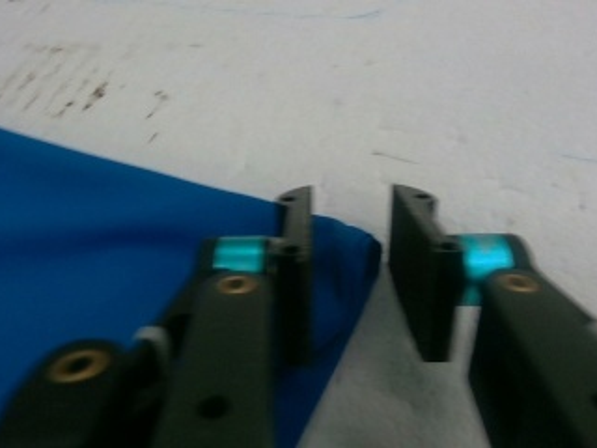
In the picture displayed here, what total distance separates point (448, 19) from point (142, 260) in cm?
14.0

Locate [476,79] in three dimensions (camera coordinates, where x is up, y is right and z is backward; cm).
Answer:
(4.9, 6.0, -13.5)

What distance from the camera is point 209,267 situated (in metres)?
0.08

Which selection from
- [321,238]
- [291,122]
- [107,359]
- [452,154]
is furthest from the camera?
[291,122]

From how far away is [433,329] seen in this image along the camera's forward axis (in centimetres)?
7.7

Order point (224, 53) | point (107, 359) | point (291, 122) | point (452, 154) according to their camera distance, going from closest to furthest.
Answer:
point (107, 359), point (452, 154), point (291, 122), point (224, 53)

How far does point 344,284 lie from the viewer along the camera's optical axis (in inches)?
3.70

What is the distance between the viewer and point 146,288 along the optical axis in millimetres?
114

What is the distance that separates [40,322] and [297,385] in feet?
0.25

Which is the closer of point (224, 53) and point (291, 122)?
point (291, 122)

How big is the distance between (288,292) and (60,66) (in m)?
0.18

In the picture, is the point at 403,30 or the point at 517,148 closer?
the point at 517,148

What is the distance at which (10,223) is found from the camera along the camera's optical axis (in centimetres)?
13.5

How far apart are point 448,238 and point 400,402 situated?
0.141ft

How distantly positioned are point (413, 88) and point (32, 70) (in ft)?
0.59

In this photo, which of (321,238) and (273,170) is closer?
(321,238)

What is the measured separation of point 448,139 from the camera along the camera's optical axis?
126 millimetres

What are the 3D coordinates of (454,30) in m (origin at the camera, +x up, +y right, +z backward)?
(0.072, 0.058, -0.149)

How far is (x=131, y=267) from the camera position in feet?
0.39

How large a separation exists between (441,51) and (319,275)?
0.10m

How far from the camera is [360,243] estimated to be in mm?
98

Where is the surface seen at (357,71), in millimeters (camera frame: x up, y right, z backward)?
(56, 22, -149)

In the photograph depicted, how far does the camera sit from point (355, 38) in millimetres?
158
